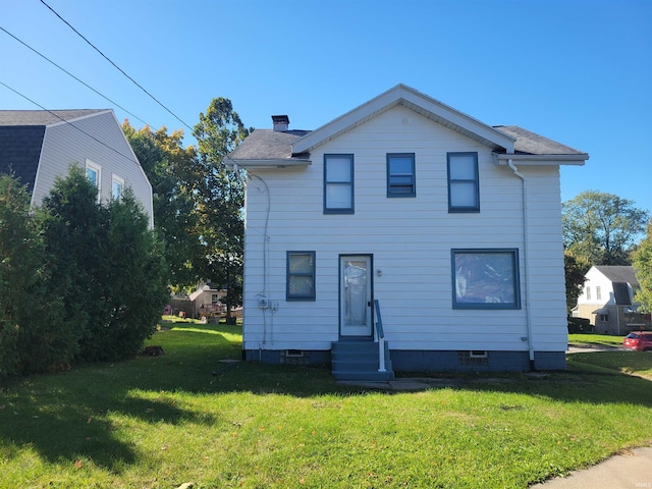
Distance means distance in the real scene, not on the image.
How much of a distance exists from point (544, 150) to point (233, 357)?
950 centimetres

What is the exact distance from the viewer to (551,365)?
1059 cm

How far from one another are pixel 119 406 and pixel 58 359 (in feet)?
11.8

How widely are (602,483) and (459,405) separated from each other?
248 centimetres

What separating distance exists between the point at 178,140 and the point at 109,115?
17.5 meters

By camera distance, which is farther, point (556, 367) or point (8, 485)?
point (556, 367)

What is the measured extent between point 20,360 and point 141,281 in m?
3.12

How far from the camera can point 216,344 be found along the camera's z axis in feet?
50.4

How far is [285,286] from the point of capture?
10.9m

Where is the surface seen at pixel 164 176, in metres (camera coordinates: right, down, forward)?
(-10.24, -4.29, 28.28)

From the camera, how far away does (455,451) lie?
471cm

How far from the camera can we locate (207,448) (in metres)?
4.69

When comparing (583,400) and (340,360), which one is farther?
(340,360)

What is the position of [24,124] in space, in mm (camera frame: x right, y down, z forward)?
(-8403, -3341, 12453)

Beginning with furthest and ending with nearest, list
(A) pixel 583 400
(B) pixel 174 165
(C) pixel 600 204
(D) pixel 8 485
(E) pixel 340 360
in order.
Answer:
(C) pixel 600 204
(B) pixel 174 165
(E) pixel 340 360
(A) pixel 583 400
(D) pixel 8 485

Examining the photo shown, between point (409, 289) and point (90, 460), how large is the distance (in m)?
7.83

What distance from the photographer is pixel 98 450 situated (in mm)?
4586

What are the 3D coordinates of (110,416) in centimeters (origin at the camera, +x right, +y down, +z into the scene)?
(-279, 222, 577)

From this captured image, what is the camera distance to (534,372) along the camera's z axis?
1045cm

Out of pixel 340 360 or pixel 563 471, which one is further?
pixel 340 360

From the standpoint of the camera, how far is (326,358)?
10.8 meters

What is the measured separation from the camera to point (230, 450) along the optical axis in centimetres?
463

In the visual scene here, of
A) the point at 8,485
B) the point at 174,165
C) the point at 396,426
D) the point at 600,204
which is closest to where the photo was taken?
the point at 8,485
